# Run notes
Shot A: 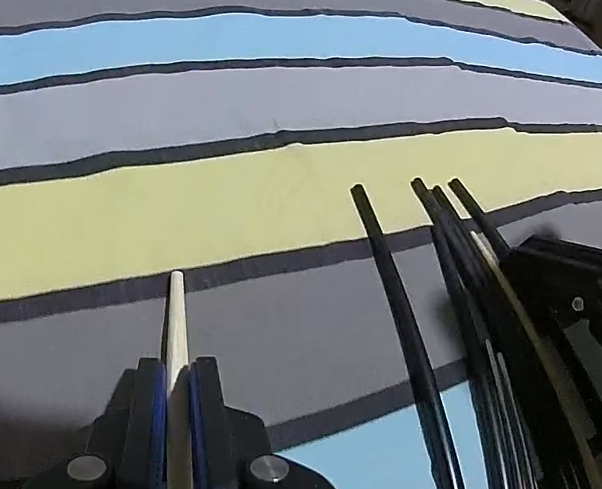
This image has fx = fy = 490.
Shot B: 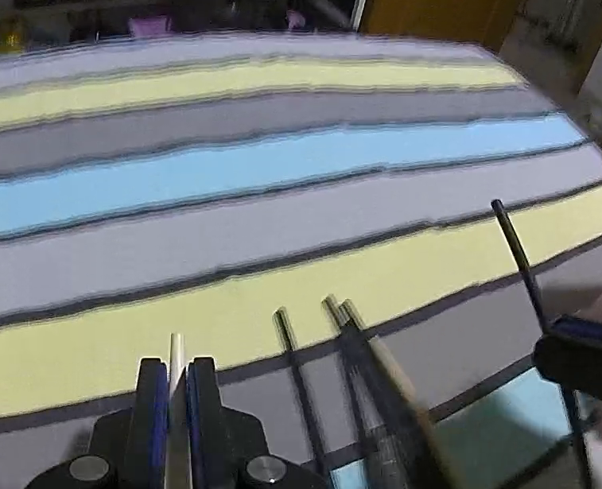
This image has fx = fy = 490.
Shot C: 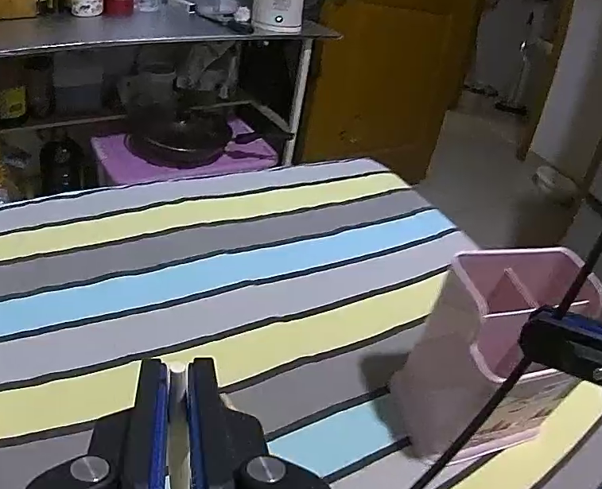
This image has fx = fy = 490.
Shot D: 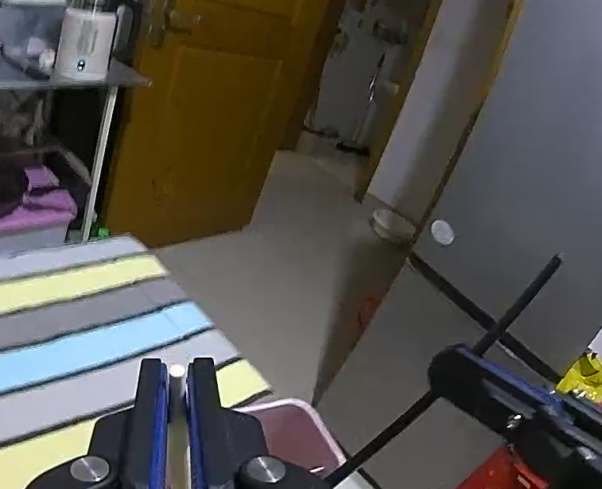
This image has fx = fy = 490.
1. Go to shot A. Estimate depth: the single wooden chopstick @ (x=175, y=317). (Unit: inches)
5.2
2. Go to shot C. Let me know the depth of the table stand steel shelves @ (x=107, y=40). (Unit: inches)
39.7
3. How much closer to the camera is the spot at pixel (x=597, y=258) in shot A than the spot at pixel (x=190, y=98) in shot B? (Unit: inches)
6.9
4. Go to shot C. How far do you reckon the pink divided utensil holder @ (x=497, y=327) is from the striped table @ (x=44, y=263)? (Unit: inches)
16.2
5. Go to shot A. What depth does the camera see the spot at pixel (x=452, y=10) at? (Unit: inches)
13.4
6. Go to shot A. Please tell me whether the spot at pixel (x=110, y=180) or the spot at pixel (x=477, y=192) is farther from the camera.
spot at pixel (x=477, y=192)
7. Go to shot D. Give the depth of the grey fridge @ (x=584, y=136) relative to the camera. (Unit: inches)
34.3
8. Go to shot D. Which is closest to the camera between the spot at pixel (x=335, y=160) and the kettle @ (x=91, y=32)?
kettle @ (x=91, y=32)
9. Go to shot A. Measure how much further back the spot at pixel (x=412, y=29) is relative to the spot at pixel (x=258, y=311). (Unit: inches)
5.7
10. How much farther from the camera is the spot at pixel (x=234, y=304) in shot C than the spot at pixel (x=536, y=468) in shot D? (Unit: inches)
12.8
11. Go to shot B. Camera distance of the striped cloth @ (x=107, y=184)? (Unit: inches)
10.4
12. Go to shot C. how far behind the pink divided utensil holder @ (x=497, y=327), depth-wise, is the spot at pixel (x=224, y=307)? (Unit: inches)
4.3
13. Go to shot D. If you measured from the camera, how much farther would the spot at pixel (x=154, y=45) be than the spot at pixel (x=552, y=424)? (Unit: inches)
47.0
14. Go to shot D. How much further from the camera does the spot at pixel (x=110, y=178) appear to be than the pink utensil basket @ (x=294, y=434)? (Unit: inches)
47.0
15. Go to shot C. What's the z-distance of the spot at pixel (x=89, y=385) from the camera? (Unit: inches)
13.6
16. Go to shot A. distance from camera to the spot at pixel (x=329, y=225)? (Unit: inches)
6.7
